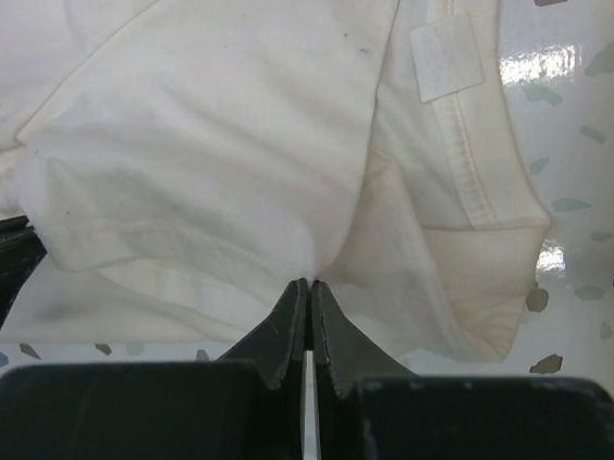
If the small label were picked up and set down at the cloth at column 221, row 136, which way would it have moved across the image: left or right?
left

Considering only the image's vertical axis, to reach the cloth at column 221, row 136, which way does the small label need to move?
down

